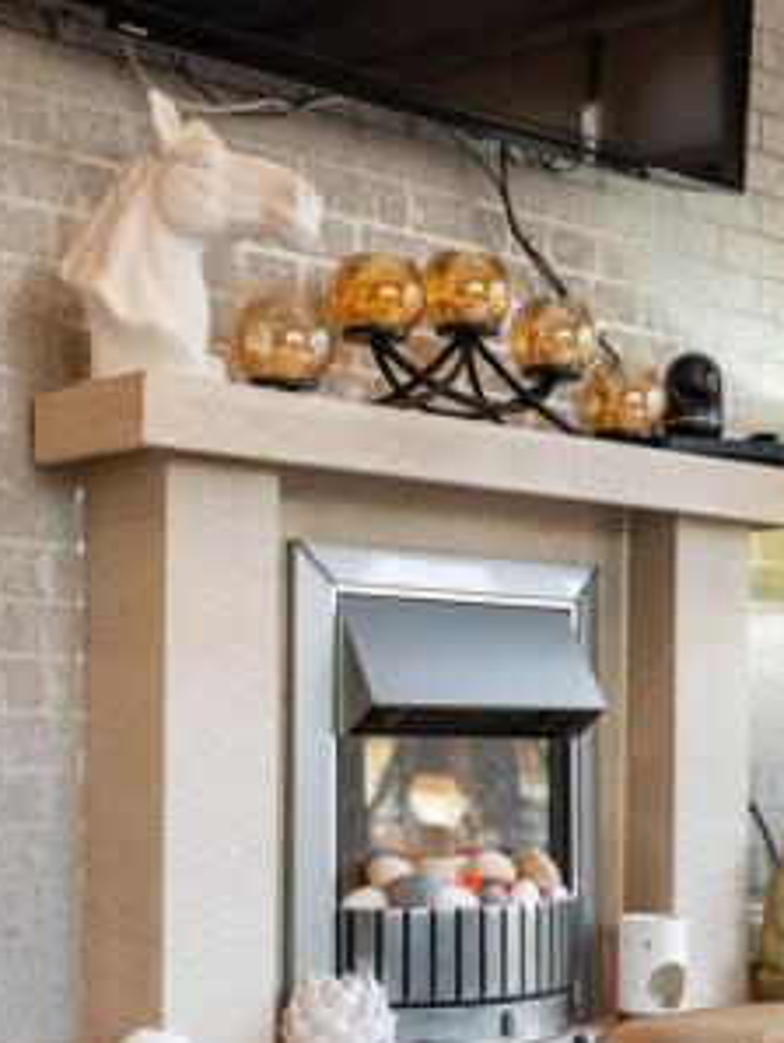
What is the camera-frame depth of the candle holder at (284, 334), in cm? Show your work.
Edge pixels: (284, 290), (284, 388)
True span across the view ≈ 11.6 cm
Apparent span = 388 - 290 = 98 px
Focal length ≈ 1910 px
Depth = focal length * true span / apparent span = 1910 * 11.6 / 98 = 226.1 cm
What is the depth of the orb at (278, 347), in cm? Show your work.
Edge pixels: (285, 291), (285, 390)
True span across the view ≈ 11.6 cm
Apparent span = 390 - 291 = 99 px
Depth = focal length * true span / apparent span = 1910 * 11.6 / 99 = 223.8 cm
